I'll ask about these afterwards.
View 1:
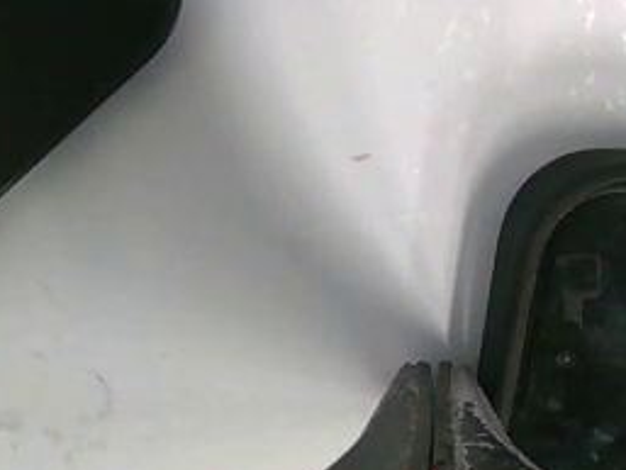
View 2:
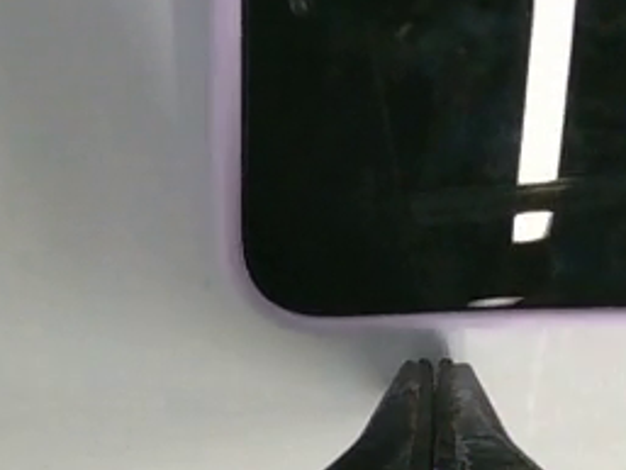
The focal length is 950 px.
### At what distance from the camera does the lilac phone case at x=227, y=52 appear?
Around 4.7 inches.

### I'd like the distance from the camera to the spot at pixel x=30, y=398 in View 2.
Somewhere near 5.6 inches.

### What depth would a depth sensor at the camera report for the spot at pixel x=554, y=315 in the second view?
Approximately 5.6 inches.

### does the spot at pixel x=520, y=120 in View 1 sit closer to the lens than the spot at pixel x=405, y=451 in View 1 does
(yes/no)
no

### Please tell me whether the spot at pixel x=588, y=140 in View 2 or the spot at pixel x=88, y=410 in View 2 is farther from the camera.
The spot at pixel x=88, y=410 in View 2, I'd say.

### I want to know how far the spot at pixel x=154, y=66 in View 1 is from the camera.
I'd estimate 5.1 inches.

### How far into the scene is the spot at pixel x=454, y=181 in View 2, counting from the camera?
The spot at pixel x=454, y=181 in View 2 sits about 4.9 inches away.

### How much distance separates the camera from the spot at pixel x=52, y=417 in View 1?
Roughly 5.8 inches from the viewpoint.

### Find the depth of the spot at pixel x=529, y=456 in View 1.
I'd say 5.7 inches.

